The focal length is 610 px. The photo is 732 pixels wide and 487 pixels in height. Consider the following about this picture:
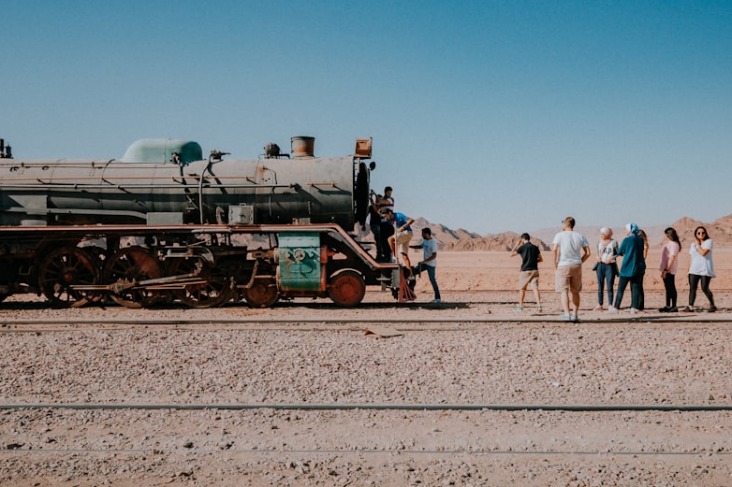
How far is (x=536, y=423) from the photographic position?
5.81m

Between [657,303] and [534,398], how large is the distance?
10.7m

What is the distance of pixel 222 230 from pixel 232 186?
104cm

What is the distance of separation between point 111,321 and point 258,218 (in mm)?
3996

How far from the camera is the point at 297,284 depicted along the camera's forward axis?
13326 mm

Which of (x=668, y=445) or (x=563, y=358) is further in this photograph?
(x=563, y=358)

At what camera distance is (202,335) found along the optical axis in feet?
31.9

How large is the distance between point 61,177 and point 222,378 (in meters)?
8.76

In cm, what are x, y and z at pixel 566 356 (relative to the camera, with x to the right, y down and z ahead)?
(270, 153, 842)

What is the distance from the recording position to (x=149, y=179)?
1355cm

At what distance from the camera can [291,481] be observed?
4443 millimetres

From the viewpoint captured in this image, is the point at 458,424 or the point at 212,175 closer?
the point at 458,424

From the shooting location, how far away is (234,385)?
7.01 m

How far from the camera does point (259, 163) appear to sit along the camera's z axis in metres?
14.0

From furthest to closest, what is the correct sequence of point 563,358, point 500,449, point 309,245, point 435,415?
point 309,245
point 563,358
point 435,415
point 500,449

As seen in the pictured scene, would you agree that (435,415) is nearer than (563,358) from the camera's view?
Yes

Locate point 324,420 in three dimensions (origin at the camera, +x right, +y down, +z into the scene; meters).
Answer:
(-0.41, 1.70, 5.91)

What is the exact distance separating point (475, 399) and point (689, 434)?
1968 mm

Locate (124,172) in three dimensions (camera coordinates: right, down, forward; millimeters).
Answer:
(-5547, -1628, 13741)

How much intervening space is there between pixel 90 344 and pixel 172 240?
4777 mm

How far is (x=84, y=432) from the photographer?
5543 mm

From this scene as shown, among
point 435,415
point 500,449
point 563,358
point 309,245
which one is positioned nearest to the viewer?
point 500,449

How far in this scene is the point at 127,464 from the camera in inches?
185
